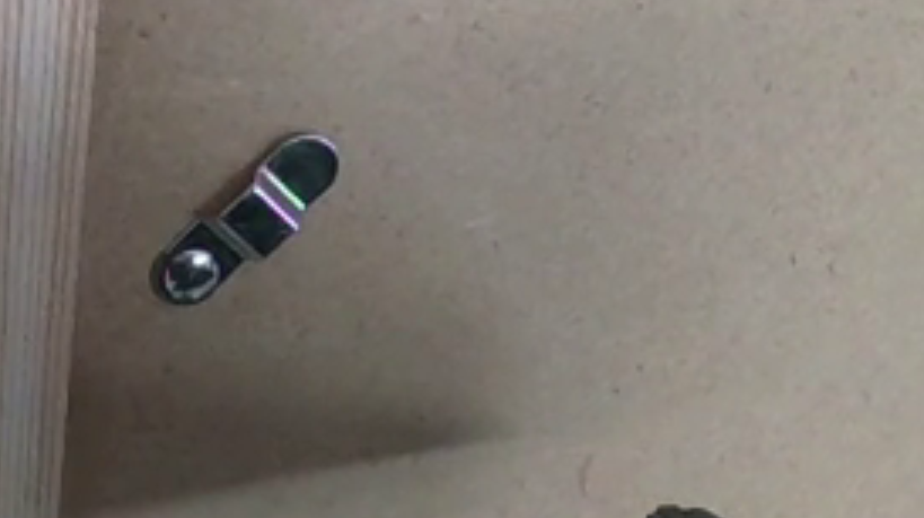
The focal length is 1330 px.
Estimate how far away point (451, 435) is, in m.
0.175
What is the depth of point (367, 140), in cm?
14.9
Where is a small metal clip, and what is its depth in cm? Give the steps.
Position in the image: (296, 174)
Endpoints: (164, 301), (331, 147)
Size in pixels = √((331 - 164)² + (301 - 147)²) = 227 px
True size ≈ 2.5 cm
Distance = focal length · true size / size in pixels = 1330 · 2.5 / 227 = 14.6 cm
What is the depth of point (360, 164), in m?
0.150
